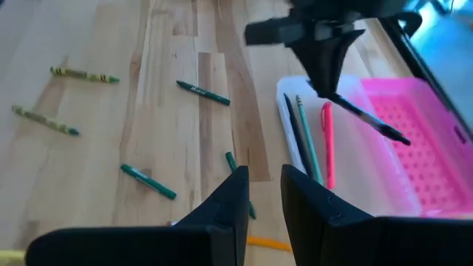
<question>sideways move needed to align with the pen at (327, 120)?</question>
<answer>Right by 4.6 inches.</answer>
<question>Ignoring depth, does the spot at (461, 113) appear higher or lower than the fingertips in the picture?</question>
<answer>Higher.</answer>
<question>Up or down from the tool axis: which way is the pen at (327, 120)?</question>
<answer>Down.</answer>
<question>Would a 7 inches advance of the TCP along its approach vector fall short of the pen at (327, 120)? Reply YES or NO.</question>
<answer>YES.</answer>
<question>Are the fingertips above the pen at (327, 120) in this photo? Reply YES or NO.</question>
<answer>NO.</answer>
